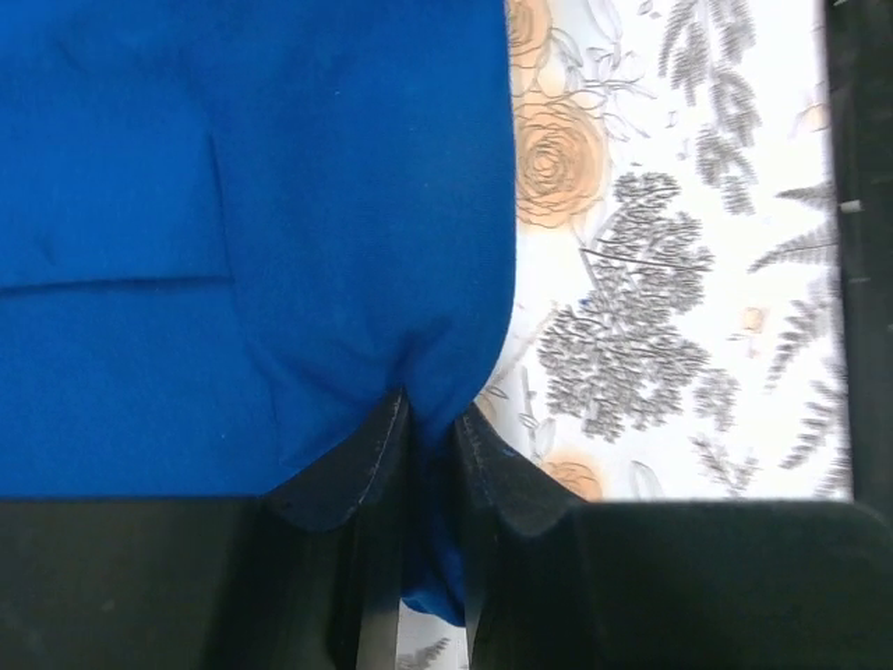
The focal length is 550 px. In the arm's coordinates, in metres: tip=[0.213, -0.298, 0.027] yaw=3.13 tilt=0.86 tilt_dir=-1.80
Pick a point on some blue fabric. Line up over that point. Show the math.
Blue fabric: at (258, 191)
Spot straight below the gripper: (430, 406)
Error right in the picture ≈ -0.044 m
Error up in the picture ≈ 0.054 m
Picture right, in the arm's axes = (cos(yaw), sin(yaw)) = (cos(3.13), sin(3.13)) = (-1.000, 0.012)
Picture up, in the arm's axes = (-sin(yaw), cos(yaw)) = (-0.012, -1.000)
Move = error right · picture right + error up · picture up = -0.044 · (-1.000, 0.012) + 0.054 · (-0.012, -1.000) = (0.043, -0.055) m
Target = tip + move = (0.213, -0.298) + (0.043, -0.055) = (0.256, -0.353) m
Length of the move = √(0.043² + (-0.055)²) = 0.070 m
Lined up to begin with (within 0.02 m)? 0.070 ≥ 0.02, so no
